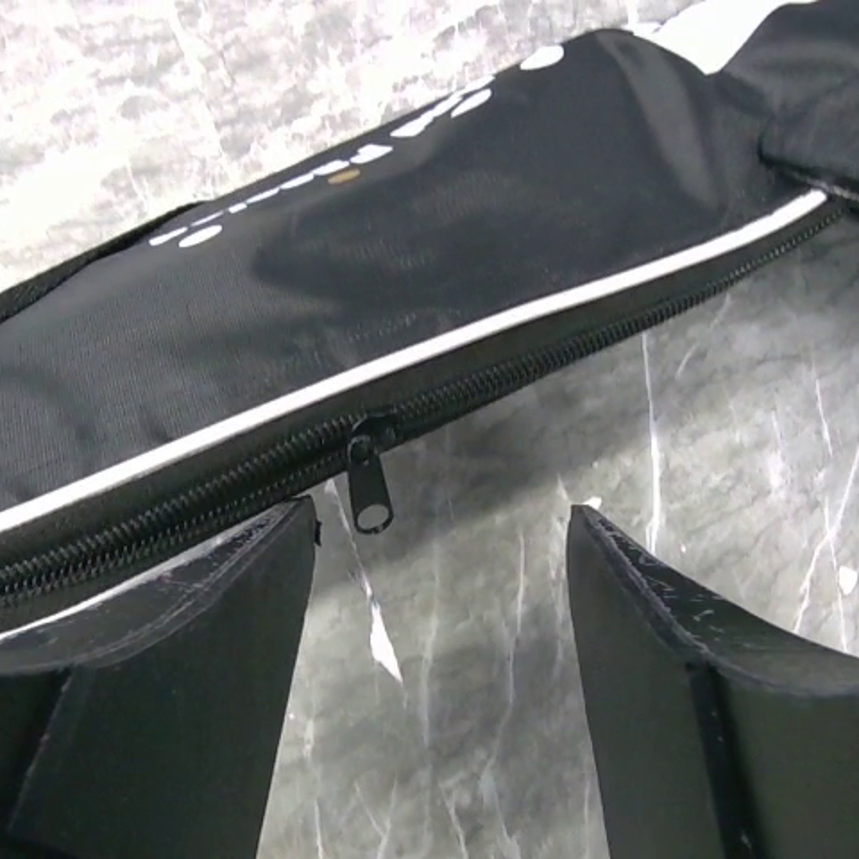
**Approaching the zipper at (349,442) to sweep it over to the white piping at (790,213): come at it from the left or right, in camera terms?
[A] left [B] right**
[A] left

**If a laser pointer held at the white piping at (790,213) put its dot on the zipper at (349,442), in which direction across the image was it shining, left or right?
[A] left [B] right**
[A] left

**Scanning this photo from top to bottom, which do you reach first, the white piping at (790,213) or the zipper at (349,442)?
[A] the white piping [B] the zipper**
[A] the white piping

